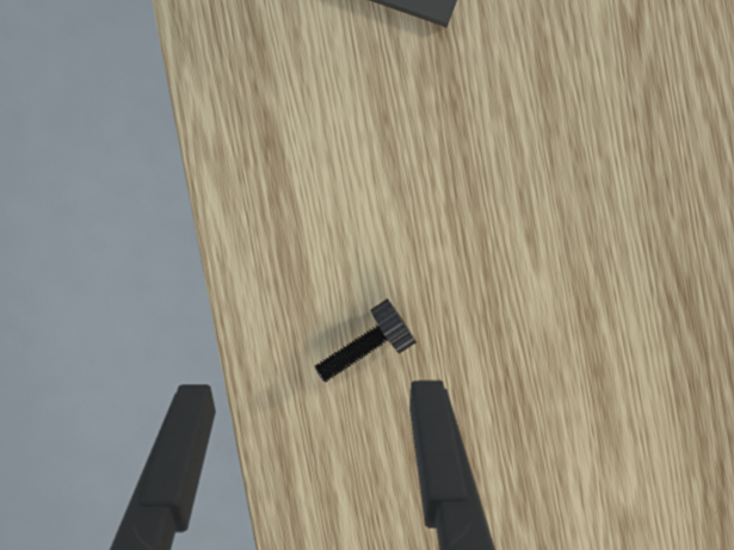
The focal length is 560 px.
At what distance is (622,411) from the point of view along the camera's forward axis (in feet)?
0.87

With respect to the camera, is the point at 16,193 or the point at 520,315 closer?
the point at 520,315

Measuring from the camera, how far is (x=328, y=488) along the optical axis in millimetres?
271

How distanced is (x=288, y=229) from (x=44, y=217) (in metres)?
1.08

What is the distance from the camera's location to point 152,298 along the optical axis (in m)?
1.14

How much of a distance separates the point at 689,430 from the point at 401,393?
0.13 metres

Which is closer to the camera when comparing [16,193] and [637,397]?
[637,397]

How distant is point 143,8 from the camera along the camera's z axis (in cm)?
111.9

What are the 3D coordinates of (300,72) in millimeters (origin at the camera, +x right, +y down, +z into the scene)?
(-32, -96, 264)

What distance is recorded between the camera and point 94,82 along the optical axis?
3.698 feet

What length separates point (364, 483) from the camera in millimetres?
271

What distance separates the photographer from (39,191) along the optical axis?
1139 millimetres

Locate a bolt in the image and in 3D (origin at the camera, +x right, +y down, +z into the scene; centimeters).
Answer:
(369, 341), at (0.1, 3.0, 25.3)

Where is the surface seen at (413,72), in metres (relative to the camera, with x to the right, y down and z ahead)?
(0.021, -0.094, 0.263)

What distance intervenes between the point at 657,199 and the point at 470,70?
10.3cm

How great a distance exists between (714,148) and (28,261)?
1.24 m

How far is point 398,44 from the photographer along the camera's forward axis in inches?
10.33
